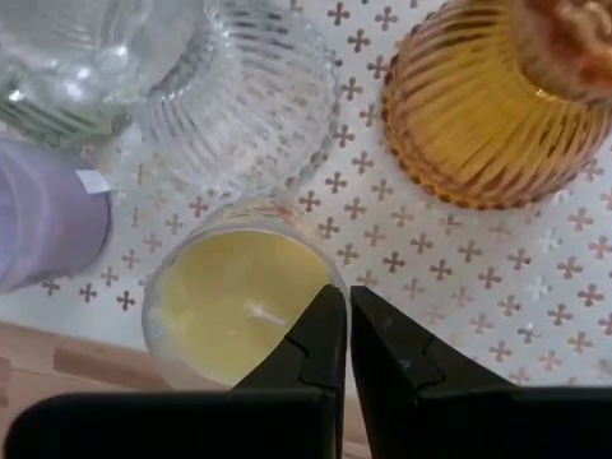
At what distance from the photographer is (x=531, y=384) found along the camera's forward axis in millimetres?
138

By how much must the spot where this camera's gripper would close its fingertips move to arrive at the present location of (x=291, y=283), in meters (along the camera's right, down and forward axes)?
(-0.016, -0.004, 0.007)

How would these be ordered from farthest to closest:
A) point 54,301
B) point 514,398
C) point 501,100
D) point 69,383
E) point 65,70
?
point 69,383 → point 54,301 → point 65,70 → point 501,100 → point 514,398

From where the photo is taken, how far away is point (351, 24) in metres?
0.139

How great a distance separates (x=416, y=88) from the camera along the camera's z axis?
117mm

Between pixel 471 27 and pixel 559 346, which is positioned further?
pixel 559 346

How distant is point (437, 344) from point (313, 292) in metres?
0.049

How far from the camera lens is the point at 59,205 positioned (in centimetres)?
12.9

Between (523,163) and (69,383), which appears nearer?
(523,163)

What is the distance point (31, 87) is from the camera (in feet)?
0.421

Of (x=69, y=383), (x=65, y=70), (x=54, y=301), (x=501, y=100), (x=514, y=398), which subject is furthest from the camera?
(x=69, y=383)

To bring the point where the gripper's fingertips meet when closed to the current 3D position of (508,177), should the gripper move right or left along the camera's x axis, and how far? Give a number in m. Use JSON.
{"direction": "right", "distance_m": 0.044}

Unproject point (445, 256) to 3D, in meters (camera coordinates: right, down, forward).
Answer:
(0.047, 0.009, 0.140)

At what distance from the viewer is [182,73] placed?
148 millimetres

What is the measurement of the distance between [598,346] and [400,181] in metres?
0.085

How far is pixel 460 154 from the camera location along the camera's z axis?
11.3cm

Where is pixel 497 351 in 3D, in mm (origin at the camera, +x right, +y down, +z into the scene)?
(65, 41, 139)

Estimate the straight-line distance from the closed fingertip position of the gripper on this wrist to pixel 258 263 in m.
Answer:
0.028

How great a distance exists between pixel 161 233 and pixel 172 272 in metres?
0.043

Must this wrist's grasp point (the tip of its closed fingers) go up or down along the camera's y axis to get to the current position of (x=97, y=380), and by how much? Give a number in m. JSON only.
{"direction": "down", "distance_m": 0.105}

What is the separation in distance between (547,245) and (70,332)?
0.582ft

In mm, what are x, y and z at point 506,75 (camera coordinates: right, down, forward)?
(46, -35, 94)

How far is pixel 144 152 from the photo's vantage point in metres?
0.152

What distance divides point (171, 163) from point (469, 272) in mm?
111

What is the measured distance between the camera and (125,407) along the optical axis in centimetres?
3.5

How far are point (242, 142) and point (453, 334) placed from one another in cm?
9.9

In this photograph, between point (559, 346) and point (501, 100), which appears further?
point (559, 346)
